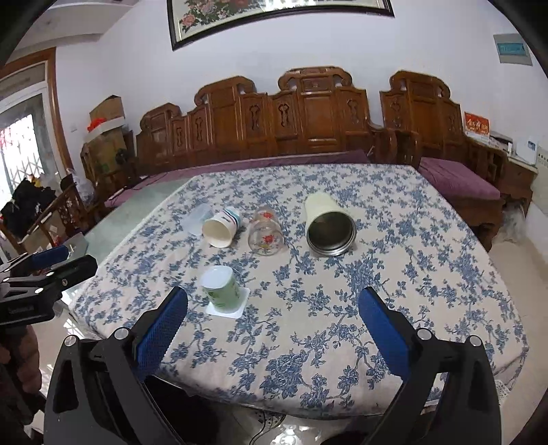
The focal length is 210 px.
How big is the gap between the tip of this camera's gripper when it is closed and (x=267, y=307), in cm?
19.4

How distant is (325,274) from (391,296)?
11.9 cm

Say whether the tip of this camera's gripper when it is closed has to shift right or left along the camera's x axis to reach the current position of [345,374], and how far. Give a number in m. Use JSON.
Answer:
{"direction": "right", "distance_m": 0.086}

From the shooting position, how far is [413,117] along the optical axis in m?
1.081

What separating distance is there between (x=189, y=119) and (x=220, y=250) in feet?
5.160

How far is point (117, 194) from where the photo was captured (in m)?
1.432

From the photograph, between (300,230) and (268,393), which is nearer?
(268,393)

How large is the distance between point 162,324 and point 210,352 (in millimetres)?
212

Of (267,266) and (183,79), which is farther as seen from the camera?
(183,79)

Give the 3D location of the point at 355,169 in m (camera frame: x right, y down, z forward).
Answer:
(0.307, -0.228, 0.727)

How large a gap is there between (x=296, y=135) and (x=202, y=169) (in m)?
0.740

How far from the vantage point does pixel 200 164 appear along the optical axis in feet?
5.364

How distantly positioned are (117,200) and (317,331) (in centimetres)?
172.6

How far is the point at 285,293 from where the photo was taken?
32.3 centimetres

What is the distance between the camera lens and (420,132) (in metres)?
1.106

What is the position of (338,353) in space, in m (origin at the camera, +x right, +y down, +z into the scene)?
(0.083, 0.155, 0.225)

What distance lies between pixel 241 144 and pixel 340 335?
150.1 cm

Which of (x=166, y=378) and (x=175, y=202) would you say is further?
(x=175, y=202)

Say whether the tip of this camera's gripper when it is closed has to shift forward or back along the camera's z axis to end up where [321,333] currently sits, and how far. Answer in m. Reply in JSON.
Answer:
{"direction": "forward", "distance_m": 0.126}

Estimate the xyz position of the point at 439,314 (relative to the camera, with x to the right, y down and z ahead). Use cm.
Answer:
(25.1, 12.5, 22.5)

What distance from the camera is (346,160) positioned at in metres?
1.161

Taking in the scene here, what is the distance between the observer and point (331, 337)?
24.7cm

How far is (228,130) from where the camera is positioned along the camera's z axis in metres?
1.474

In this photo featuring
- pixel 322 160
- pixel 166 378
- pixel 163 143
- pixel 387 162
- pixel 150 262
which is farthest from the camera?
pixel 163 143

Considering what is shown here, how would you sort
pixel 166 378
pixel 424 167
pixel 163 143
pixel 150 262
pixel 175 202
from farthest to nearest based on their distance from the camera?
pixel 163 143, pixel 424 167, pixel 175 202, pixel 150 262, pixel 166 378

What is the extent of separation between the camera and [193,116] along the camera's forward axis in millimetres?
1492

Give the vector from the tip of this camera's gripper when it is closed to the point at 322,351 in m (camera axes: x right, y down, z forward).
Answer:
(0.061, 0.118, 0.103)
